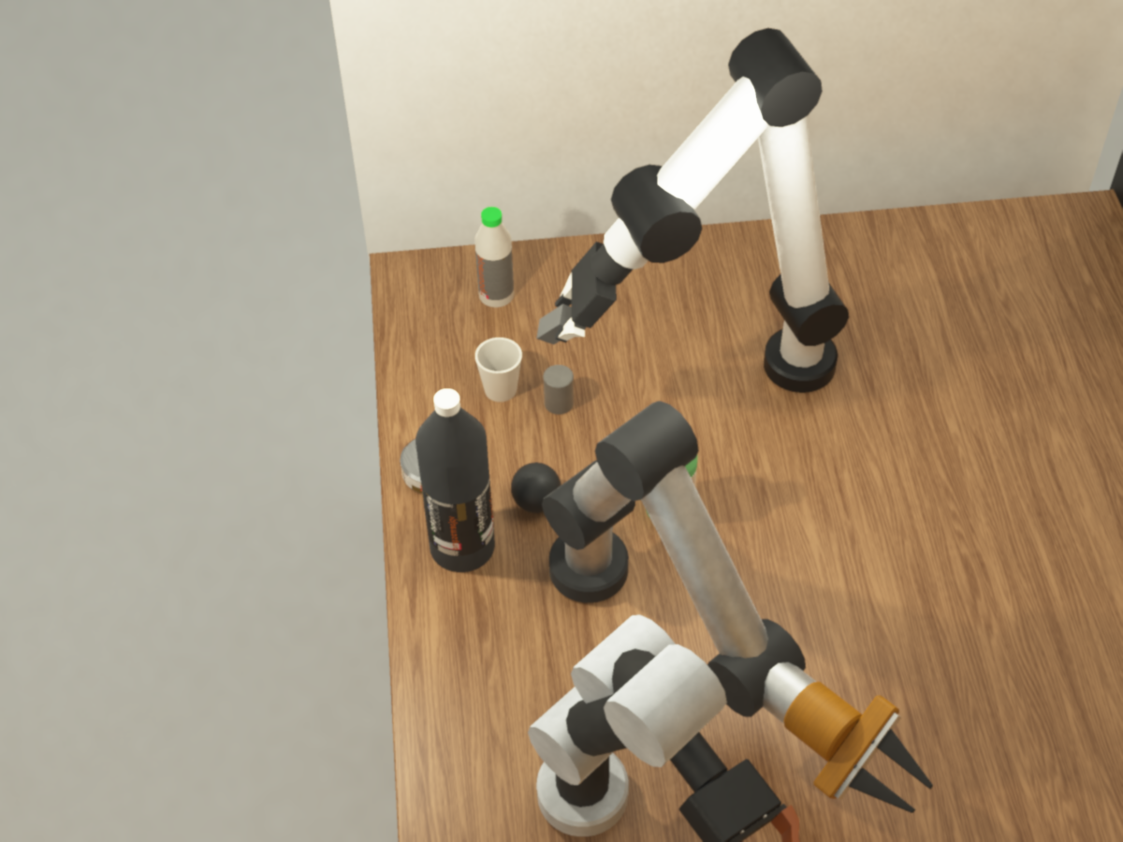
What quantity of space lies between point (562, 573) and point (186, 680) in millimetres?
1187

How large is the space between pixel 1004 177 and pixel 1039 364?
462 millimetres

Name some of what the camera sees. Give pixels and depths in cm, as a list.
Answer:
- cup (499,368): 239.1 cm
- block (553,324): 211.0 cm

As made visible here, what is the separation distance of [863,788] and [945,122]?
47.65 inches

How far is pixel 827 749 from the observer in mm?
1856

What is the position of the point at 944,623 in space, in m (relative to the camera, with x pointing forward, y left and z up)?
(2.140, -0.495, -0.262)

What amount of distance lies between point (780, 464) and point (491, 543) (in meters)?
0.42

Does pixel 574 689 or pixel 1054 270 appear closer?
pixel 574 689

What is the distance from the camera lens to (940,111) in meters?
2.61

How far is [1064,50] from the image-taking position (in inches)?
100.06

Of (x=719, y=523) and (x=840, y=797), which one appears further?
(x=719, y=523)

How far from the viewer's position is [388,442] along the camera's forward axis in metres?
2.34

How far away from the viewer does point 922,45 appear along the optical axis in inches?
98.53

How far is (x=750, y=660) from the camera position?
1.91 m

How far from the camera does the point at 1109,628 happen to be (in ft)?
7.00

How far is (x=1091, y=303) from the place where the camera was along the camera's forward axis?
8.146 feet

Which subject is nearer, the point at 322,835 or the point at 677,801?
the point at 677,801

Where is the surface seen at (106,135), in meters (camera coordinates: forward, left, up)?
(4.012, 1.102, 0.692)
